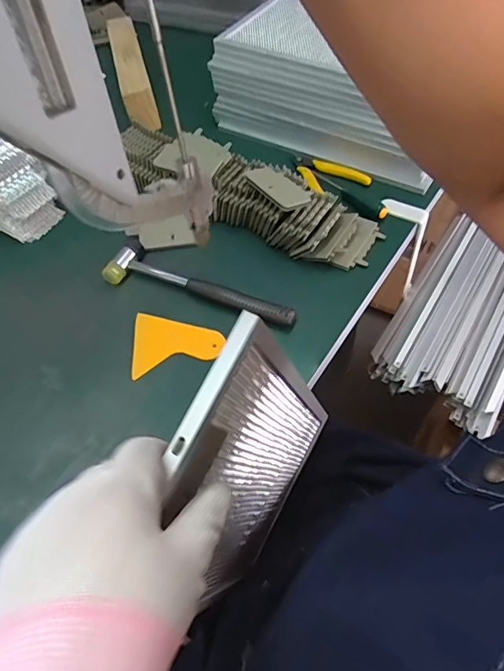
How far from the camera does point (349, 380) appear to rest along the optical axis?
48.47 inches

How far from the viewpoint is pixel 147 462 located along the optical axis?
8.73 inches

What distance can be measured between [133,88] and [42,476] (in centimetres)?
57.3

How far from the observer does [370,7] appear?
0.666 ft

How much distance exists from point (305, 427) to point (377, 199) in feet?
1.016

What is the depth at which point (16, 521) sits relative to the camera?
1.342 feet

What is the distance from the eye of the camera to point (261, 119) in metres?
0.695

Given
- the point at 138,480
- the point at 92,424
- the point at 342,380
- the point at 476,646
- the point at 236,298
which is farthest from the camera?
the point at 342,380

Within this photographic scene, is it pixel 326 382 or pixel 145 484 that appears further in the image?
pixel 326 382

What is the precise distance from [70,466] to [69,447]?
2.2cm

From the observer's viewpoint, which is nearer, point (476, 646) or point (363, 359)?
point (476, 646)

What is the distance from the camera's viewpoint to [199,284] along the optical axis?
541 millimetres

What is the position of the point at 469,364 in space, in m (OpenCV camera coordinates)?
(0.273, 0.037, 0.582)

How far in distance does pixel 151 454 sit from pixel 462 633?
0.148 meters

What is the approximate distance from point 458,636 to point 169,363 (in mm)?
379

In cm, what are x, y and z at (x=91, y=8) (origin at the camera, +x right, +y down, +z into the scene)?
(-33.9, -69.2, 97.9)

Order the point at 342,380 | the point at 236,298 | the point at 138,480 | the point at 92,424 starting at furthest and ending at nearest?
the point at 342,380
the point at 236,298
the point at 92,424
the point at 138,480

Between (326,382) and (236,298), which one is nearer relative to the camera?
(236,298)

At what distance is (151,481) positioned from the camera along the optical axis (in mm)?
213

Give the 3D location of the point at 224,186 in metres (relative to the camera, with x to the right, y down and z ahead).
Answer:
(-0.035, -0.188, 0.587)

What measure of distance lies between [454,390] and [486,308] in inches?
4.94

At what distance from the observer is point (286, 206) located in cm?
54.6

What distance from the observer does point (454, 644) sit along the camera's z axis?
0.164 m
